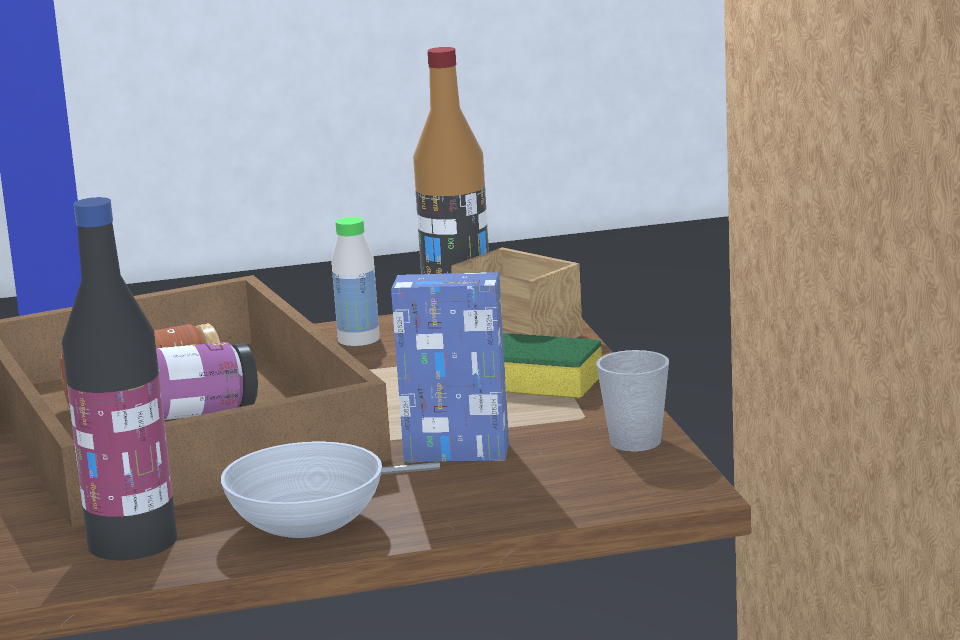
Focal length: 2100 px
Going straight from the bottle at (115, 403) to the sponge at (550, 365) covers 0.50 m.
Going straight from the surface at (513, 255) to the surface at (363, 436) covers 0.42 m.
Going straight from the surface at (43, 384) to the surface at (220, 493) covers 0.39 m.
